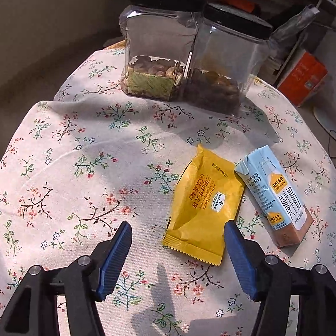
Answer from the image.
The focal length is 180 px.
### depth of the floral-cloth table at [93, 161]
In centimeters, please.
From the lens, the floral-cloth table at [93, 161] is about 20.4cm away.

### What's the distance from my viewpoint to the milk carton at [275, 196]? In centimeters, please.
The range from the camera to the milk carton at [275, 196] is 17.0cm.

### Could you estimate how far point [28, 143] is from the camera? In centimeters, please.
Seen from the camera, point [28, 143] lies at a depth of 20.6cm.

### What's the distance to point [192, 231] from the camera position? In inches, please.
From the viewpoint of this photo, point [192, 231] is 6.5in away.

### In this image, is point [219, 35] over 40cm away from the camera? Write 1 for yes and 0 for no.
0

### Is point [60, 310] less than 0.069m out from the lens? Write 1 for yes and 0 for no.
0

